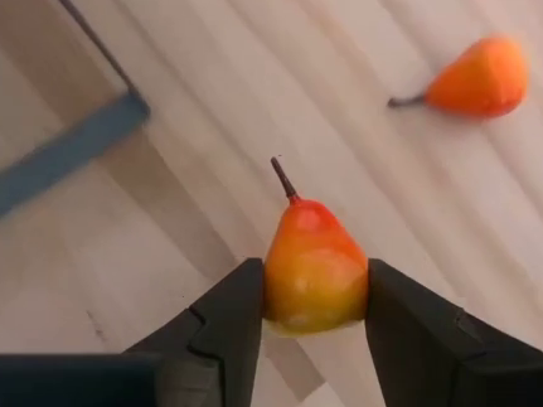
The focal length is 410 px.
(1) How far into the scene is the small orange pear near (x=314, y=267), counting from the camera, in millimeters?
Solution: 103
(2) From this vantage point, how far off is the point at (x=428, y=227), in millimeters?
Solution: 167
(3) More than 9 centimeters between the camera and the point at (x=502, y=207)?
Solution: Yes.
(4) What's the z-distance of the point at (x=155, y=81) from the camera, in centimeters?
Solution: 16.9
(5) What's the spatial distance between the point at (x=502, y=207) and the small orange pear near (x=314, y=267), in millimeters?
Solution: 110
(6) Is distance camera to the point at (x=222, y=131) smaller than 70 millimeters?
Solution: No.
